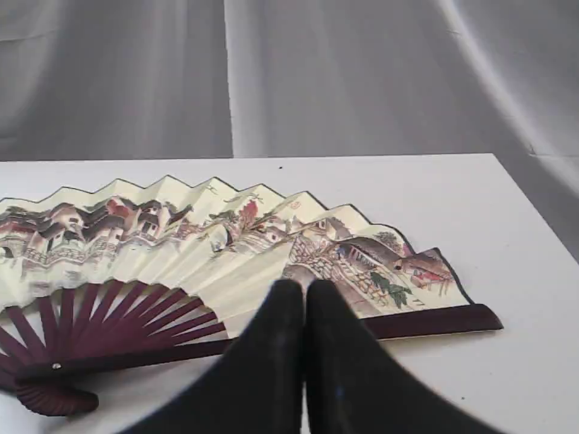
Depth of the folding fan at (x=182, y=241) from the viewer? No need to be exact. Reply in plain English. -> 0.5 m, roughly.
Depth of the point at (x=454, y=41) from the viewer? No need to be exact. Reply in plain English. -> 1.3 m, roughly.
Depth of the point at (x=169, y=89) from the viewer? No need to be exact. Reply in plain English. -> 1.4 m, roughly.
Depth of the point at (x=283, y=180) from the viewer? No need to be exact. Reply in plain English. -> 0.6 m, roughly.
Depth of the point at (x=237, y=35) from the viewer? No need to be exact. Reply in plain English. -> 1.3 m, roughly.
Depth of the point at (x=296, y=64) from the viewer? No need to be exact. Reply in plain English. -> 1.4 m, roughly.
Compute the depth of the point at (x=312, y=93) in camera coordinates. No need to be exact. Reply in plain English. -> Estimated at 1.4 m.
